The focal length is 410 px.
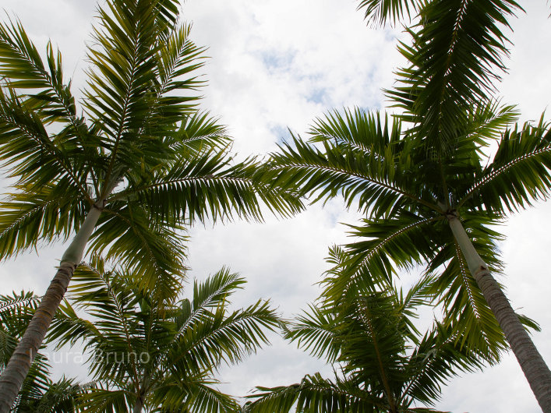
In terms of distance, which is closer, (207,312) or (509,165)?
(509,165)

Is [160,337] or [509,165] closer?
[509,165]

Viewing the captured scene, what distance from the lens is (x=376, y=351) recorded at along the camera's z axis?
19.4 feet

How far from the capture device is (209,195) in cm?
485

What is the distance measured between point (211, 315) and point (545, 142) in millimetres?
5642

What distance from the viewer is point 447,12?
3.82m

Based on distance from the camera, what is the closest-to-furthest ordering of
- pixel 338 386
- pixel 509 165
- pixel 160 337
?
1. pixel 509 165
2. pixel 338 386
3. pixel 160 337

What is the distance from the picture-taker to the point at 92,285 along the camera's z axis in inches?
217

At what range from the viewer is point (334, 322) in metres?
6.55

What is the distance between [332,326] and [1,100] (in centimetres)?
573

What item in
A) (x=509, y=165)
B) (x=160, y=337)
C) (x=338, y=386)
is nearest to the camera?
(x=509, y=165)

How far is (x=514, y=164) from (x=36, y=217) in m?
5.52

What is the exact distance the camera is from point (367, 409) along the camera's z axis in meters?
5.84

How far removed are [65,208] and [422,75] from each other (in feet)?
13.8

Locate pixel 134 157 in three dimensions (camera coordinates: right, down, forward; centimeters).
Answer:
(-153, -53, 449)

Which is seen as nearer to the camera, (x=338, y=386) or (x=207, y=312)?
(x=338, y=386)

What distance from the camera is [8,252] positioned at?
15.9ft

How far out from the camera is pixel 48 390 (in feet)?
24.1

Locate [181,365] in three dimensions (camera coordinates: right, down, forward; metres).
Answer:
(-1.54, 2.63, 6.80)

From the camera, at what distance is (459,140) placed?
4.97 metres

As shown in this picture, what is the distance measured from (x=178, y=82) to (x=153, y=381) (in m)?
4.78

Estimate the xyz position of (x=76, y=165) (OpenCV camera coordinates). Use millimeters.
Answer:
(-2125, -438, 4425)

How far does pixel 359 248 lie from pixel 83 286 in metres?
3.61
